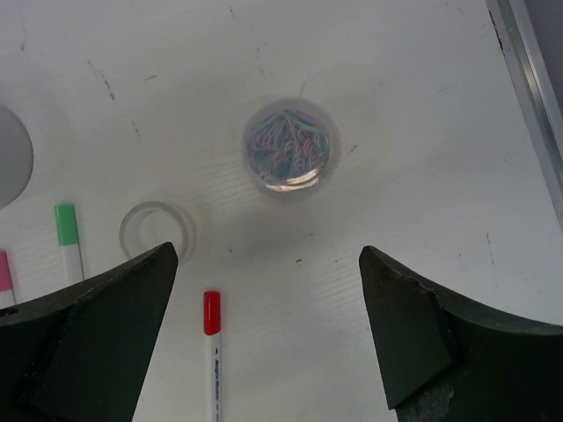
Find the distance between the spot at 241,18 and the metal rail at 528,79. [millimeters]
219 mm
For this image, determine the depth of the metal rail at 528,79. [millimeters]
257 mm
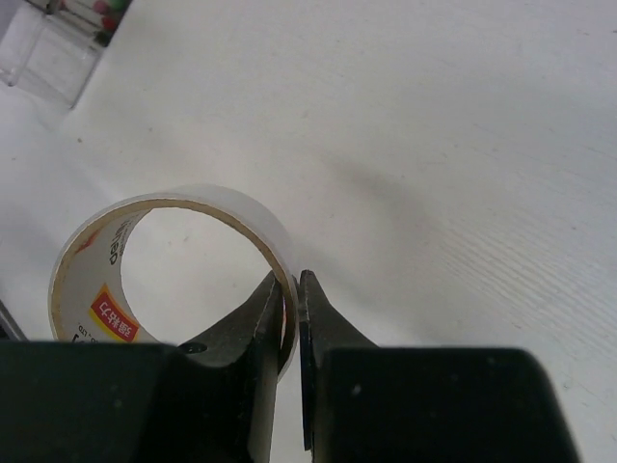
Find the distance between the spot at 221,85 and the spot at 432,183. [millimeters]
216 mm
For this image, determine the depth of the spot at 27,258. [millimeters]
426 mm
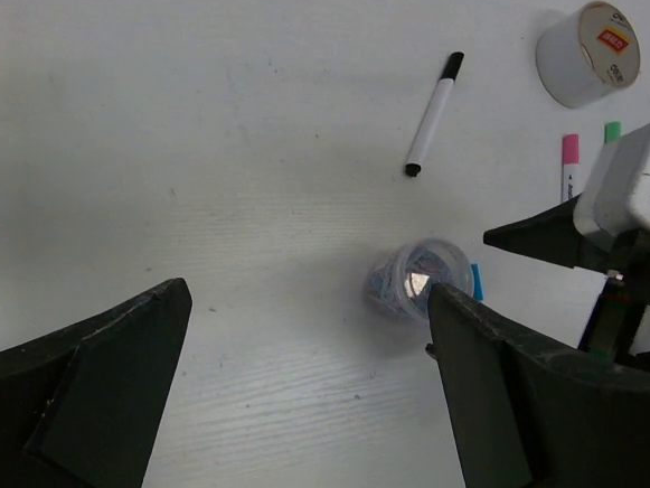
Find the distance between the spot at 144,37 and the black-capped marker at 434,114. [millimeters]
223 mm
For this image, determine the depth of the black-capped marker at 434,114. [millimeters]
358 mm
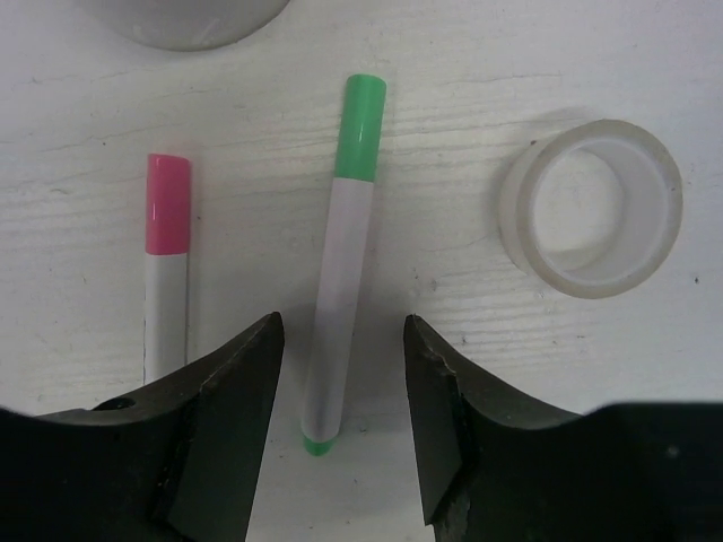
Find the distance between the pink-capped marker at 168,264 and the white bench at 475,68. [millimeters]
113 mm
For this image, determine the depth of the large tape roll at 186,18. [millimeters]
131 mm
